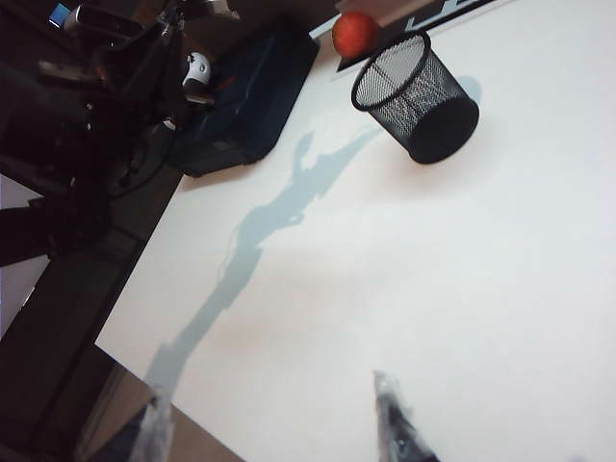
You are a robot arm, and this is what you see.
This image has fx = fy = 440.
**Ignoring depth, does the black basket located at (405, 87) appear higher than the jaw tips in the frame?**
Yes.

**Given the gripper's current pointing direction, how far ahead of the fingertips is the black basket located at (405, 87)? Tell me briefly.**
33.7 cm from the fingertips.

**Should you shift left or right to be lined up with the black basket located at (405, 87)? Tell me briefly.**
The black basket located at (405, 87)? right.

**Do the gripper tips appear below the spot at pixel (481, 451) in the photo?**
No.

